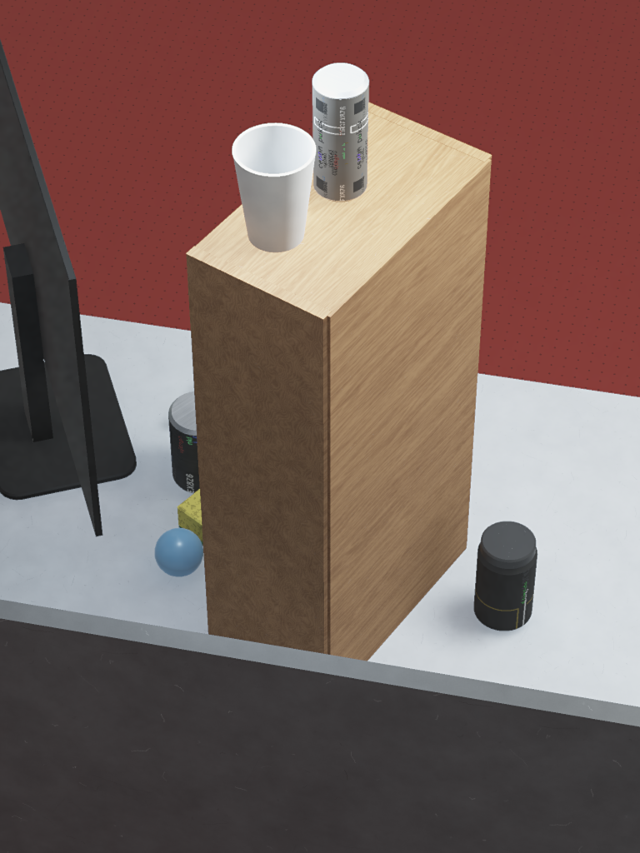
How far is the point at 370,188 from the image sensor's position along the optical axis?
2.313 meters

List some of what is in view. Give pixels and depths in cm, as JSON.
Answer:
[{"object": "can", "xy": [340, 132], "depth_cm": 223.1}, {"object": "jar", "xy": [505, 576], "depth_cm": 259.8}]

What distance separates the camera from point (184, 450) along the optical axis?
2769mm

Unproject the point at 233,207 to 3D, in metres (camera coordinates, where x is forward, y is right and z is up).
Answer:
(4.535, -0.166, 0.423)

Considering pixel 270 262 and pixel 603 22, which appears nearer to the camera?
pixel 270 262

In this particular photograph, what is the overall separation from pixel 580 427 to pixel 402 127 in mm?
647

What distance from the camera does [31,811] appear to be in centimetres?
218.6

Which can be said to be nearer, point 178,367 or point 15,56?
point 178,367

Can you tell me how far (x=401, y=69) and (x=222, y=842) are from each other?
291.7 cm

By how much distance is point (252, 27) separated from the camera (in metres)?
4.941

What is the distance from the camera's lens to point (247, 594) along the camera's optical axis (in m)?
2.554

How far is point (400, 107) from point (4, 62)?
2251 millimetres

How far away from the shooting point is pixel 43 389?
9.230 feet

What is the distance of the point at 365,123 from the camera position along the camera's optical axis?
2.243m

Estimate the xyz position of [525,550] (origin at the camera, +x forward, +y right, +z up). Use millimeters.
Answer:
(2595, 227, -137)

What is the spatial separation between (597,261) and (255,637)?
199.2 cm

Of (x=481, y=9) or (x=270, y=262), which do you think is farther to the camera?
(x=481, y=9)

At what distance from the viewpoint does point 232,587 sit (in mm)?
2564
